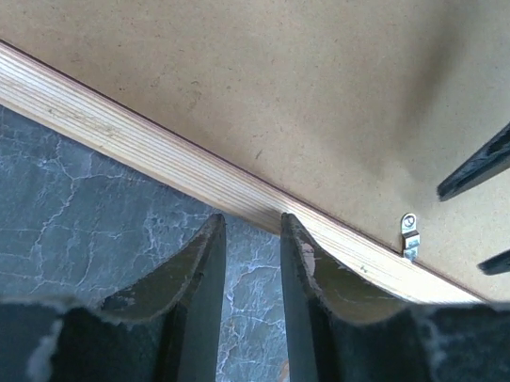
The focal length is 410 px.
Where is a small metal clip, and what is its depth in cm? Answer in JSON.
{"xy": [409, 231], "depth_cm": 18.4}
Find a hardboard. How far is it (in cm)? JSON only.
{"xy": [337, 62], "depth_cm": 15.5}
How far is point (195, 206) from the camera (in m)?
0.161
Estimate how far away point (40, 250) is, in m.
0.148
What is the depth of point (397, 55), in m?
0.162
